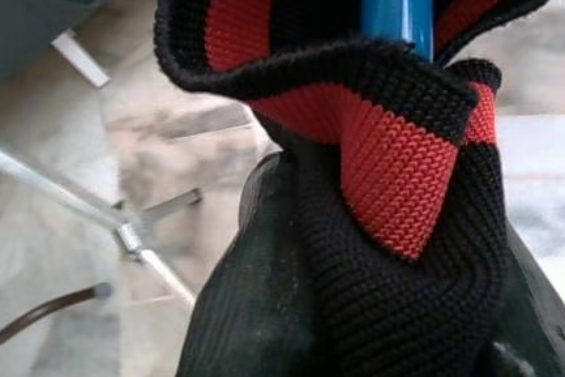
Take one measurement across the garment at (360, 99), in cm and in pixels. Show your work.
True size ≈ 4.3 cm
Edges: (156, 36), (495, 141)
Apparent size = √((495 − 156)² + (141 − 36)²) = 355 px
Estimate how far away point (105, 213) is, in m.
0.618
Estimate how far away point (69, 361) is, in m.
0.901
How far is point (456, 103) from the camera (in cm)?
5.5
